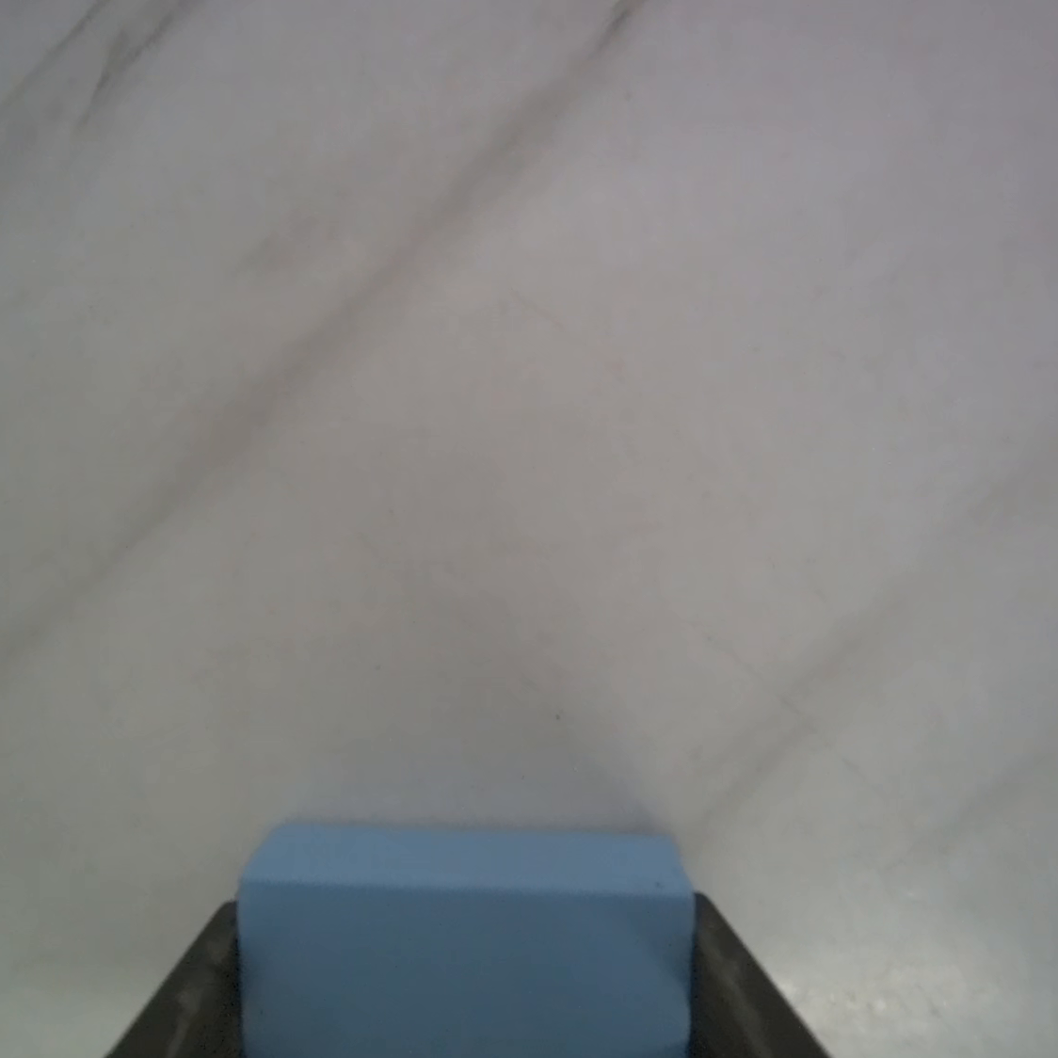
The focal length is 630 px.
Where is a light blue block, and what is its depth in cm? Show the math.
Location: (446, 958)
Opposite edges: (240, 951), (690, 968)
Size in pixels = √((690 − 240)² + (968 − 951)²) = 450 px
True size ≈ 5.7 cm
Distance = focal length × true size ÷ size in pixels = 630 × 5.7 ÷ 450 = 8.0 cm
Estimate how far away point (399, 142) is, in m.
0.088
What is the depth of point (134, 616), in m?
0.093
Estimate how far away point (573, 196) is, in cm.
8.7
